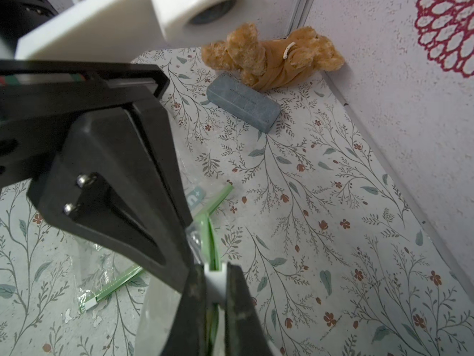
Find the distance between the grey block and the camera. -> 53.3 cm
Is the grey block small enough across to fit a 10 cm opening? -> Yes
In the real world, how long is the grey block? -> 16.2 cm
